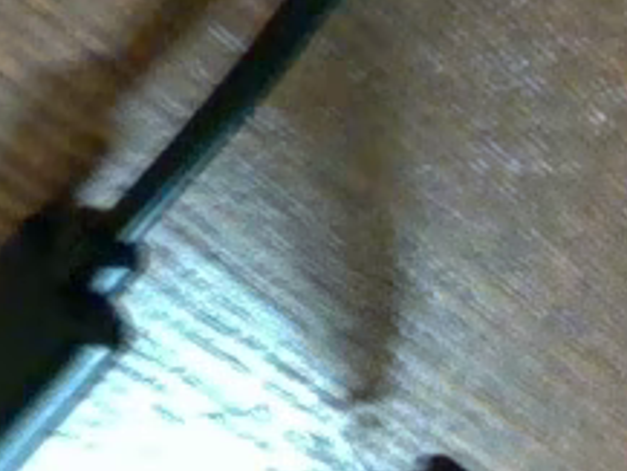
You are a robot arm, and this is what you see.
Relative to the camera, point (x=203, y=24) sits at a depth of 7.6 cm.
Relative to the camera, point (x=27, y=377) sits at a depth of 7.4 cm.
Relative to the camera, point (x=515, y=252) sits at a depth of 10.0 cm.
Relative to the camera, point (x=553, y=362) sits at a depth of 11.1 cm.
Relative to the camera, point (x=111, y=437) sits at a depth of 9.9 cm.
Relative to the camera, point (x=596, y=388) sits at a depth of 11.5 cm.
